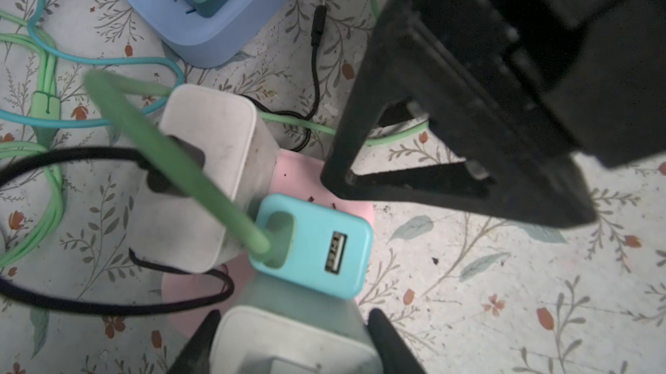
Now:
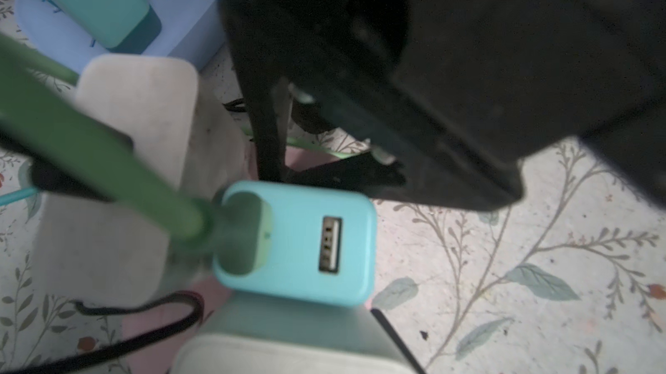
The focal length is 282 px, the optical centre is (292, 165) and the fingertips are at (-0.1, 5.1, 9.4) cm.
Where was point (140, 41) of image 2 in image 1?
out of view
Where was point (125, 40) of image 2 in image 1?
out of view
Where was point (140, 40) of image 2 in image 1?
out of view
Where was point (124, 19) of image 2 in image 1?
out of view
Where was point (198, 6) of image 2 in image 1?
out of view
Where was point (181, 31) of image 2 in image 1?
out of view
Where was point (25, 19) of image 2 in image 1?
out of view
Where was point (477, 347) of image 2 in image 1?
[478, 273]
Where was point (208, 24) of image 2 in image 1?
out of view
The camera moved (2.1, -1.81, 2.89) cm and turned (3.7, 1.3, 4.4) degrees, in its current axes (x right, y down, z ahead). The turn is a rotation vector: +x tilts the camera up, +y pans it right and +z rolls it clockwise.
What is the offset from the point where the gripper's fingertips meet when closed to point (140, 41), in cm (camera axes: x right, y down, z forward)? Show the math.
In image 1: out of view, so can't triangulate
Estimated depth: about 12.9 cm
Right of the camera: about -7.0 cm
Down from the camera: about -5.3 cm
From the fingertips = (right, down, depth) - fingertips = (-7.0, -5.3, 12.9) - (-0.1, 5.1, 9.4) = (-6.9, -10.4, 3.5) cm
If I closed now, would that point be between the fingertips? no
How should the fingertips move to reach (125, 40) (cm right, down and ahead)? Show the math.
In image 1: out of view, so can't triangulate
Estimated depth: about 12.3 cm
Right of the camera: about -7.3 cm
Down from the camera: about -5.1 cm
From the fingertips = (right, down, depth) - fingertips = (-7.3, -5.1, 12.3) - (-0.1, 5.1, 9.4) = (-7.2, -10.2, 2.9) cm
If I closed now, would that point be between the fingertips? no
